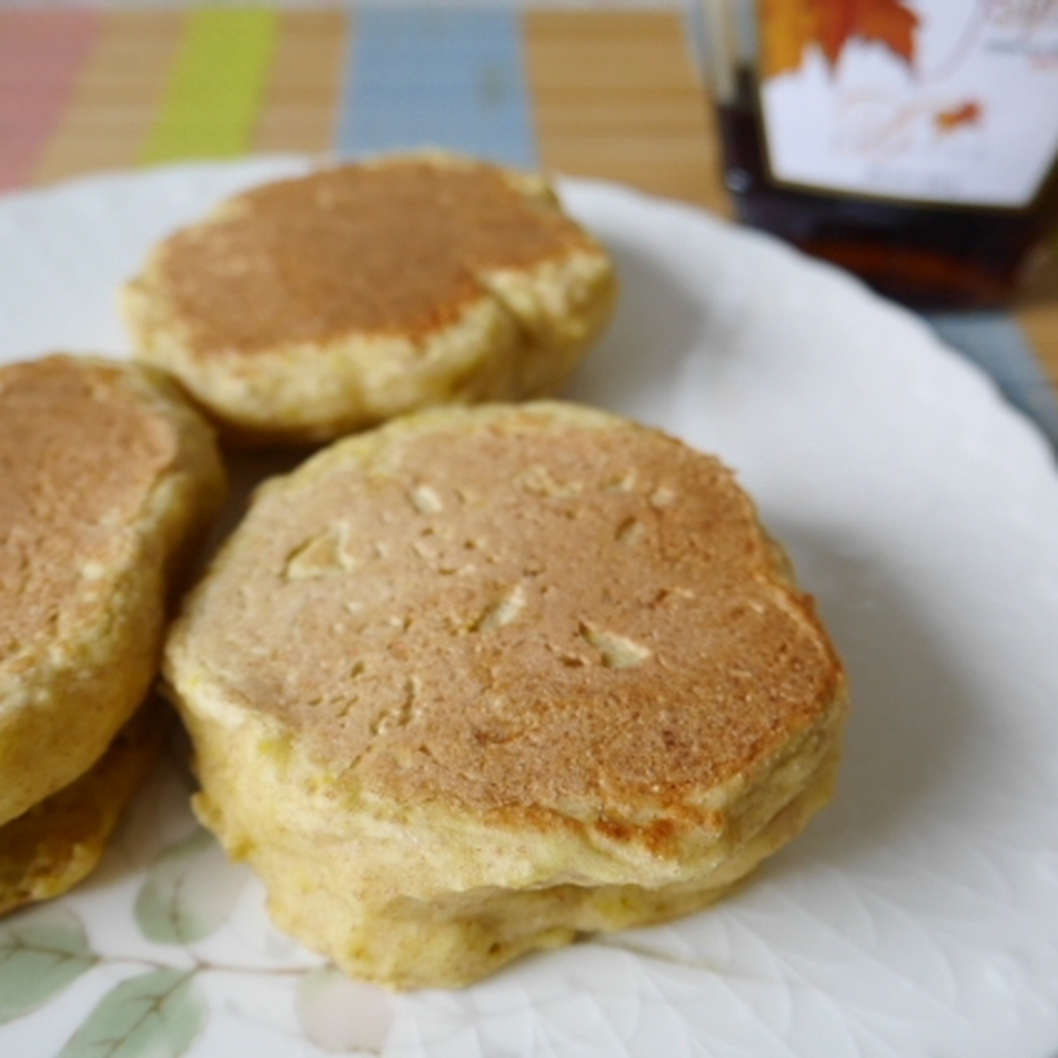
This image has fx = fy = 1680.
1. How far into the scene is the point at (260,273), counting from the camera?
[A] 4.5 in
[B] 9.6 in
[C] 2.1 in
B
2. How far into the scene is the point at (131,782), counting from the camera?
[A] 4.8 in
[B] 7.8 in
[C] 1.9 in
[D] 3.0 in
B
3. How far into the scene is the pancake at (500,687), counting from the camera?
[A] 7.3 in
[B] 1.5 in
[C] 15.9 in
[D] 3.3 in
A
